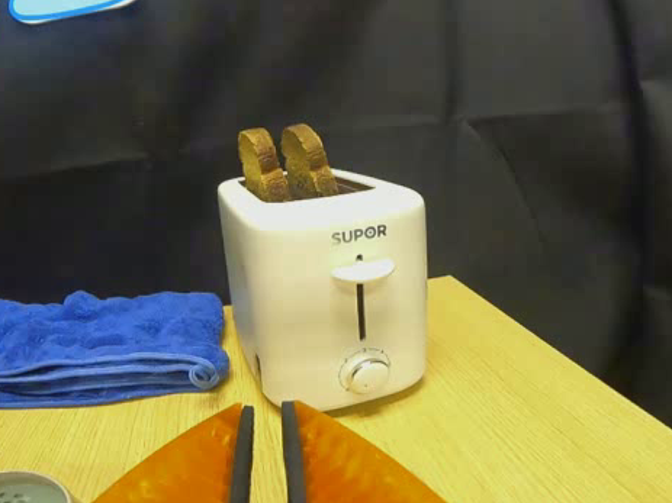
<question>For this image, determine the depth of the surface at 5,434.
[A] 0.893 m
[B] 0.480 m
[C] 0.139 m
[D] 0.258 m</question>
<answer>[D] 0.258 m</answer>
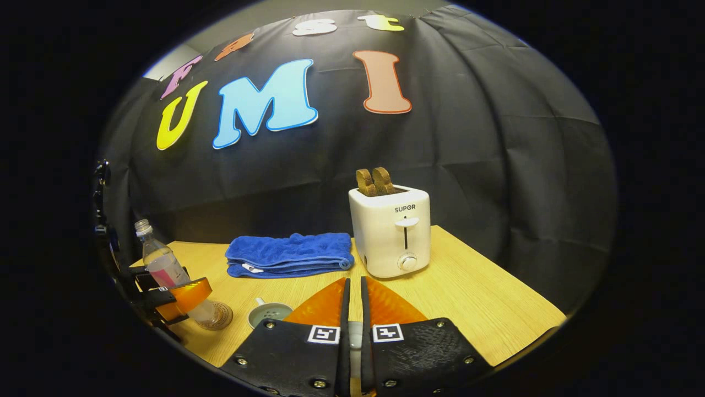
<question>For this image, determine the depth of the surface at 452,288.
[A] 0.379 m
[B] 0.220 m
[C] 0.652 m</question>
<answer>[B] 0.220 m</answer>
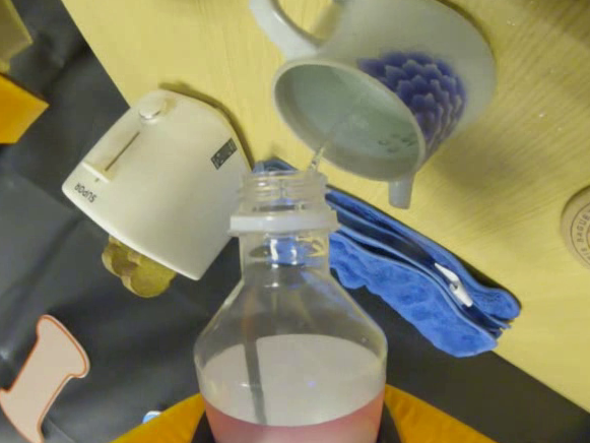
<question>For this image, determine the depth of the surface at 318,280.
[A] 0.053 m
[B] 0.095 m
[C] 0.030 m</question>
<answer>[B] 0.095 m</answer>
